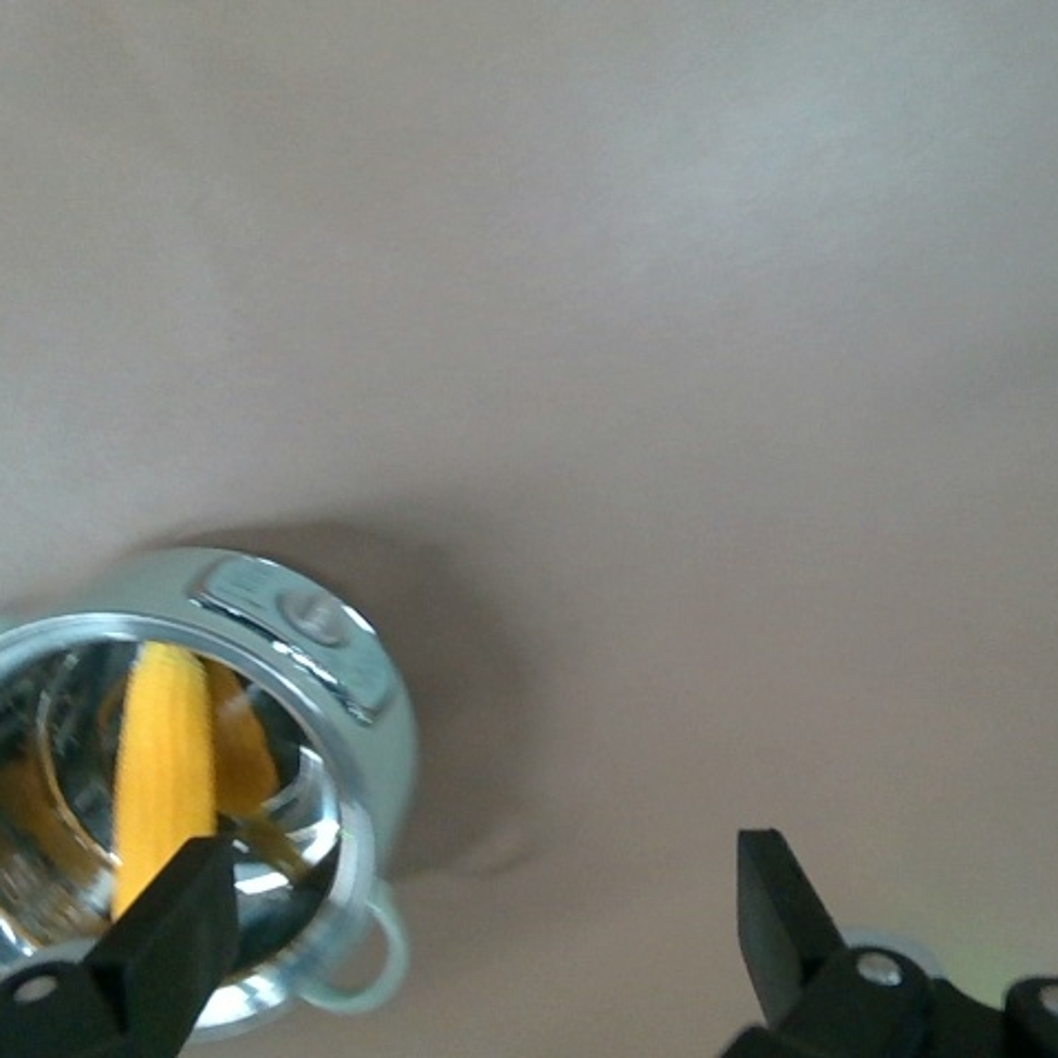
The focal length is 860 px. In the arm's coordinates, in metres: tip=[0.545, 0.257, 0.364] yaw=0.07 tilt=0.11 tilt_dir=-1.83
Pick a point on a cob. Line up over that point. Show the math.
Cob: pixel (162, 772)
Where the gripper would land: (545, 497)
Offset right in the picture ≈ -0.207 m
Offset up in the picture ≈ -0.132 m
Picture right, in the arm's axes = (cos(yaw), sin(yaw)) = (cos(0.07), sin(0.07)) = (0.998, 0.070)
Picture up, in the arm's axes = (-sin(yaw), cos(yaw)) = (-0.070, 0.998)
Move = offset right * picture right + offset up * picture up = -0.207 * (0.998, 0.070) + (-0.132) * (-0.070, 0.998) = (-0.197, -0.146) m
New position = tip + move = (0.545, 0.257) + (-0.197, -0.146) = (0.348, 0.111) m
Length of the move = sqrt((-0.197)^2 + (-0.146)^2) = 0.245 m
Already lined up (within 0.02 m)? 0.245 >= 0.02, so no
